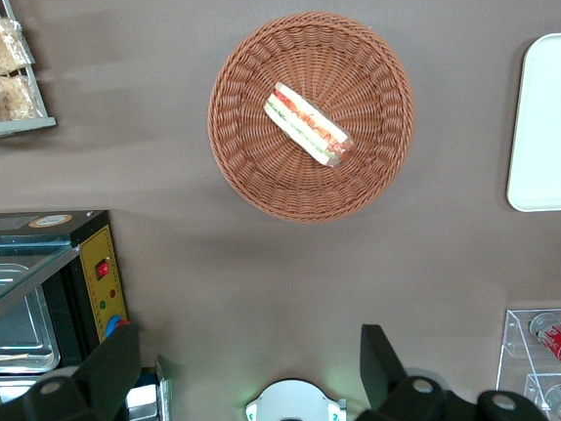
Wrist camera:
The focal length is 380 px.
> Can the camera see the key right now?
no
> How far does the surface at <309, 47> lie from the point of view of this shot? Answer in a sentence.
The depth of the surface at <309, 47> is 21.4 inches.
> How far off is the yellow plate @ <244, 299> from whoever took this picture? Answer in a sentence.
I don't see a yellow plate.
> Quick one: depth of the sandwich? Answer in a sentence.
The estimated depth of the sandwich from the camera is 19.6 inches.
> In this picture, how far from the camera is the round reddish-brown wicker basket @ <238, 164>? Answer in a sentence.
The round reddish-brown wicker basket @ <238, 164> appears at a camera distance of 23.0 inches.
> Now find how far the cream rectangular tray @ <556, 125> is from the surface at <145, 124>. Answer in a sentence.
The vector from the surface at <145, 124> to the cream rectangular tray @ <556, 125> has a length of 25.1 inches.
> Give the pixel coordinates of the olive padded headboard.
I don't see an olive padded headboard.
